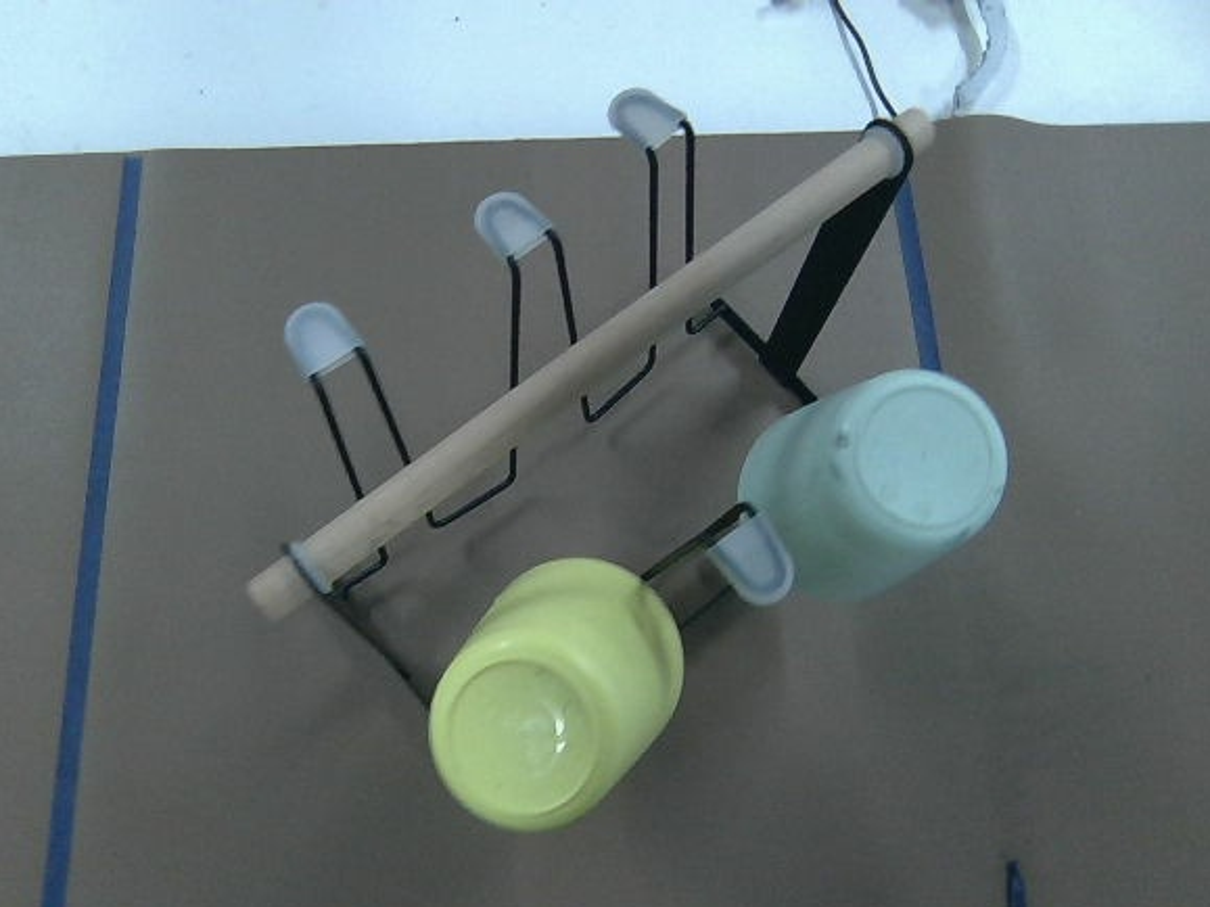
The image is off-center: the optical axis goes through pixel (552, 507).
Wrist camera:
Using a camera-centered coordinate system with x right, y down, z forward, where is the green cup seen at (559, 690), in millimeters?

(2, 51, 269)

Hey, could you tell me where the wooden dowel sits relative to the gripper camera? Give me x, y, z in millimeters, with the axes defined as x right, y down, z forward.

(-21, -18, 280)

